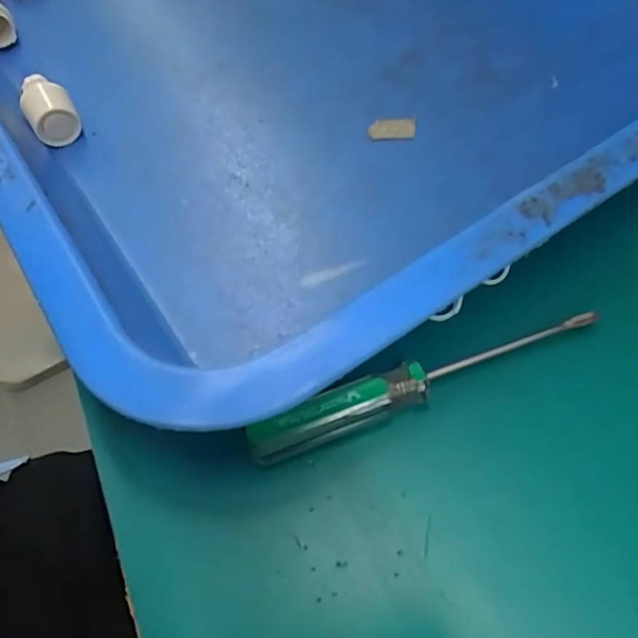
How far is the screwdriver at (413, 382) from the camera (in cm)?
17.3
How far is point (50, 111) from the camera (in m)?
0.241
